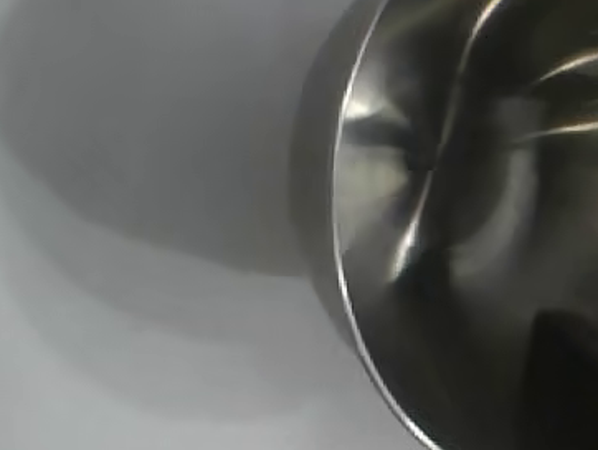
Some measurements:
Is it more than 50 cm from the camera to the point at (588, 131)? no
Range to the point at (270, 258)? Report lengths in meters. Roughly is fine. 0.36 m
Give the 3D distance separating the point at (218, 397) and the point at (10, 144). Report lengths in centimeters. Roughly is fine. 14 cm
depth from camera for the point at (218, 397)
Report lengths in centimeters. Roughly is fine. 36 cm
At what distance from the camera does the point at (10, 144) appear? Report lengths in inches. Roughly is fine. 12 in
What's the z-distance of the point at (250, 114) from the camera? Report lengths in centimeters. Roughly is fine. 36 cm
